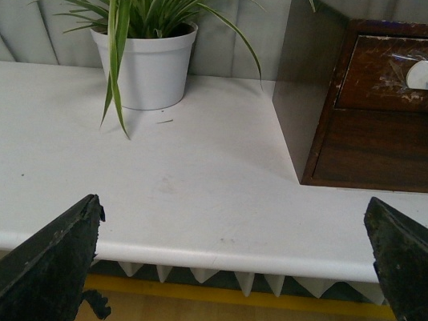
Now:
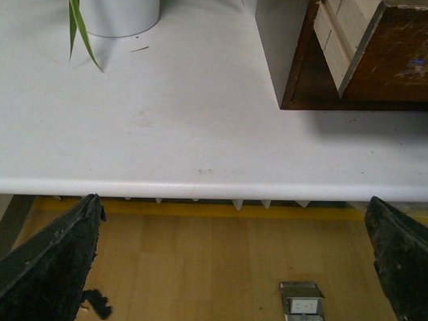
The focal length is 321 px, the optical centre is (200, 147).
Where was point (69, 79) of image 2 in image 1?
[97, 144]
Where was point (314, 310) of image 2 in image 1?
out of view
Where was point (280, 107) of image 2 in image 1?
[301, 182]
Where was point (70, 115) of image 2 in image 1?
[95, 177]
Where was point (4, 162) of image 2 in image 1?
[25, 218]
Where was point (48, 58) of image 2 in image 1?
[79, 124]
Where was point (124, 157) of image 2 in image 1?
[146, 221]
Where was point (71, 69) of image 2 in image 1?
[100, 135]
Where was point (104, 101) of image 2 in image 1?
[129, 166]
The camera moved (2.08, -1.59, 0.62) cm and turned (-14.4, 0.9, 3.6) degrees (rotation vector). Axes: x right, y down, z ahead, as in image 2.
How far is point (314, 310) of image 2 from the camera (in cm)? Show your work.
In image 1: out of view, so can't triangulate
Depth ≈ 91.4 cm
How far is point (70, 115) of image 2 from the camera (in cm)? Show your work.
In image 1: (95, 177)
Lens distortion: small
Without the rotation = (95, 177) rotated by (14.4, -0.9, -3.6) degrees = (88, 103)
Shift in x = 88 - 70 = 18 px
Pixels from centre = 88 - 200 = -112 px
Depth = (focal length × move right - pixels from centre × move ahead) / shift = (321 × 2.08 - (-112) × 0.62) / 18 = (667.68 - (-69.44)) / 18 = 737.12 / 18 = 41.0 cm
